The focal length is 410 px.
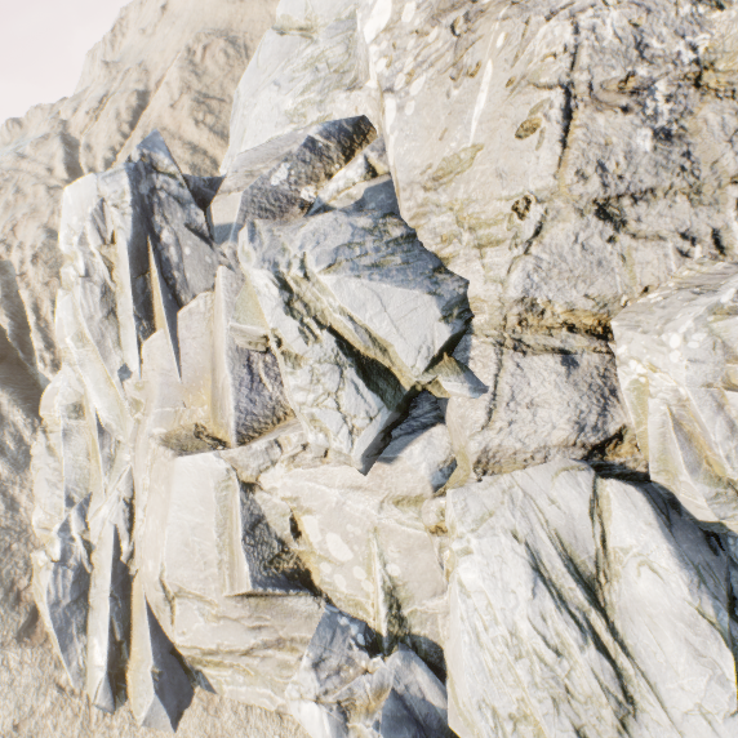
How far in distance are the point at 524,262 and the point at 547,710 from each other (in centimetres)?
817

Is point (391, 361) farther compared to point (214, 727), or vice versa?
point (214, 727)

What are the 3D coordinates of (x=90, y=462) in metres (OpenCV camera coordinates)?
(-10.27, 3.47, 15.10)

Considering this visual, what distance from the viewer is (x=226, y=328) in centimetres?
1148

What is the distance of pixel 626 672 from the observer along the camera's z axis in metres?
6.85

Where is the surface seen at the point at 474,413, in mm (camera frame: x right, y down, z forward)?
(2174, 933, 8518)

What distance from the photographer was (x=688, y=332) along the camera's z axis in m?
6.25

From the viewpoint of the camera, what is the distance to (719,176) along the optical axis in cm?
719

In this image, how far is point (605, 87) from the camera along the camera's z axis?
25.0 ft

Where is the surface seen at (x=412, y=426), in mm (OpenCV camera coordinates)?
(1002, 1345, 9539)

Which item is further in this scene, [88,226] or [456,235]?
[88,226]

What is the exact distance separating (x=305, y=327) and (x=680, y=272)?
721 cm

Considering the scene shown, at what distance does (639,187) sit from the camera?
7.56 meters

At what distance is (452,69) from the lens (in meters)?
9.22

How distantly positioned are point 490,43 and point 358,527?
10955 millimetres

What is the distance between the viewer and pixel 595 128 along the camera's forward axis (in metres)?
7.69

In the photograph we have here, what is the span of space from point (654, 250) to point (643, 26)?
387 cm

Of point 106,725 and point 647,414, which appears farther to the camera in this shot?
point 106,725

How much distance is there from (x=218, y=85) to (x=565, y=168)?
79.2ft

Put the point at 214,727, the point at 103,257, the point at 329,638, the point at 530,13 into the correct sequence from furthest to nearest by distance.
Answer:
the point at 103,257
the point at 214,727
the point at 329,638
the point at 530,13

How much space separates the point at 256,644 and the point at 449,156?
13331 millimetres

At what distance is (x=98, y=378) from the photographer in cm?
1479

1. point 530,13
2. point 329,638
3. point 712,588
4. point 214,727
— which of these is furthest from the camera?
point 214,727
